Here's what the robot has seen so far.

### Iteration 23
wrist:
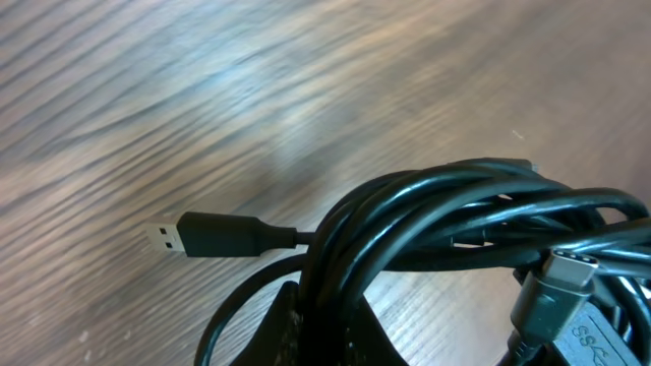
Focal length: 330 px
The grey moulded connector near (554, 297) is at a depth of 8.8 centimetres.
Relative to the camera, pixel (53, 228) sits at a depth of 15.6 centimetres.

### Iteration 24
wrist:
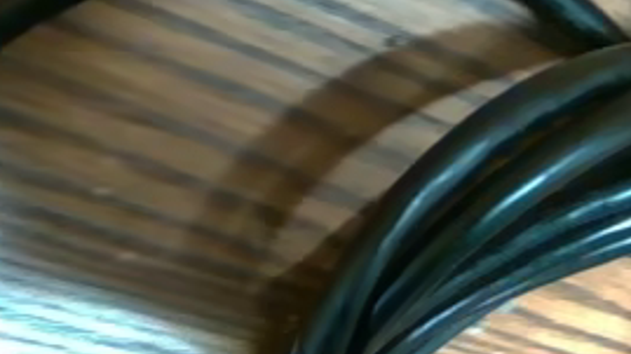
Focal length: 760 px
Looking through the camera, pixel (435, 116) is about 9.7 centimetres away.
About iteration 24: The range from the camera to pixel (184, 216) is 9.5 centimetres.
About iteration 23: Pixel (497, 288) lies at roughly 24.3 centimetres from the camera.
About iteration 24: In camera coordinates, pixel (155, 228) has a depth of 9.5 centimetres.
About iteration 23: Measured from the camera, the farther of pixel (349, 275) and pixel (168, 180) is pixel (168, 180).
